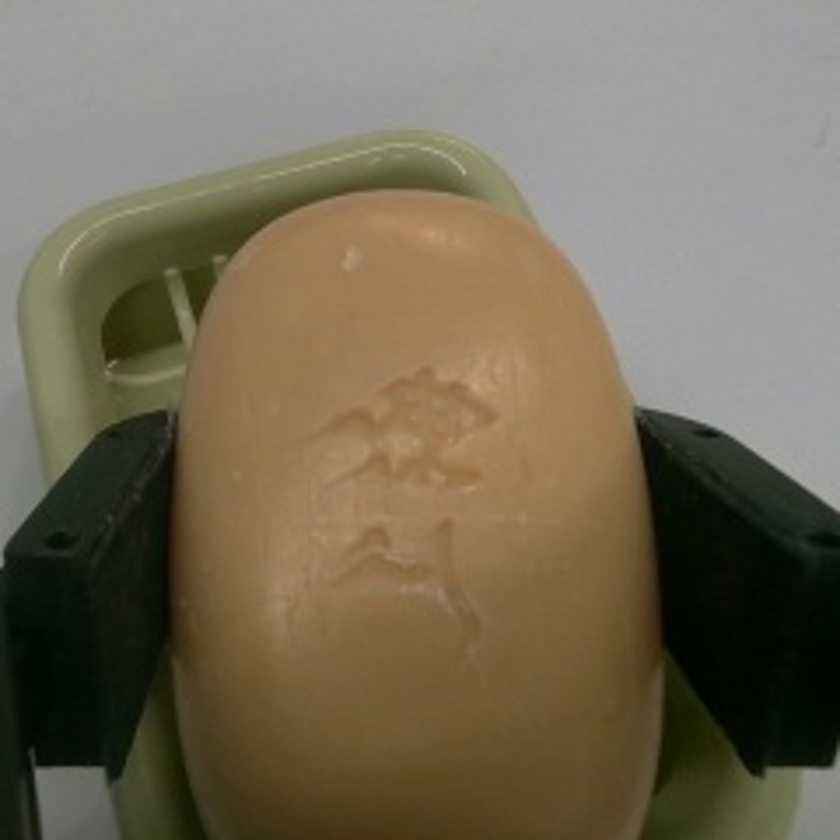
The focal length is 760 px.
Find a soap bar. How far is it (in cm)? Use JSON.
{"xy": [418, 635], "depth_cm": 7.2}
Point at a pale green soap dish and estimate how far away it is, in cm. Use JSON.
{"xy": [127, 264], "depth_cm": 12.7}
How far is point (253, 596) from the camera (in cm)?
7.4
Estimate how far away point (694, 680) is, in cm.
8.1
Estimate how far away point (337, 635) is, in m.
0.072
